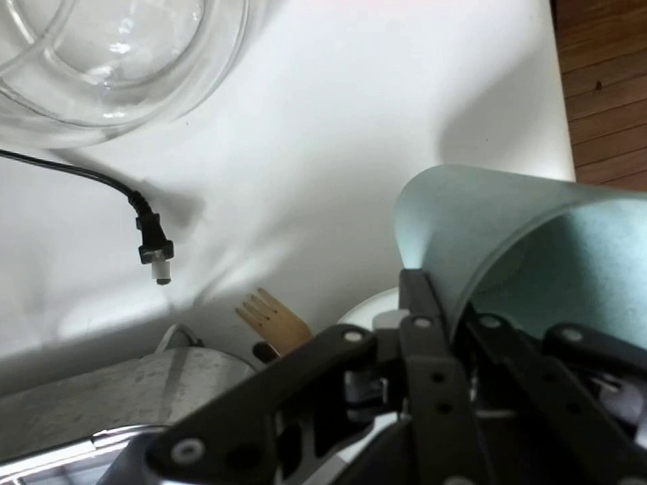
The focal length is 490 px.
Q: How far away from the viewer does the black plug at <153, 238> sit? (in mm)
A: Maybe 284 millimeters.
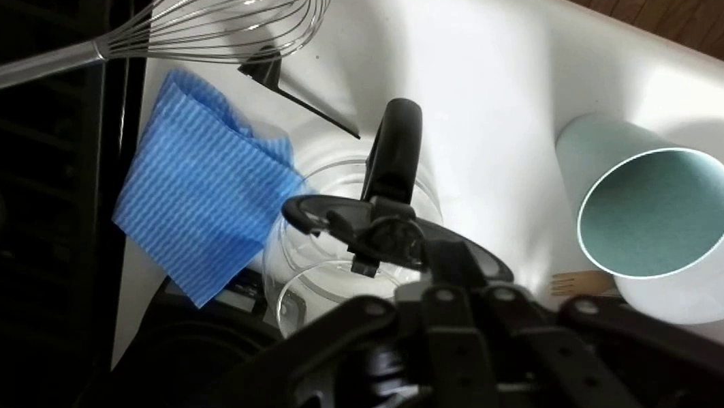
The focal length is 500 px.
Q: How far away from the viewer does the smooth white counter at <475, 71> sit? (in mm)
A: Maybe 401 millimeters.
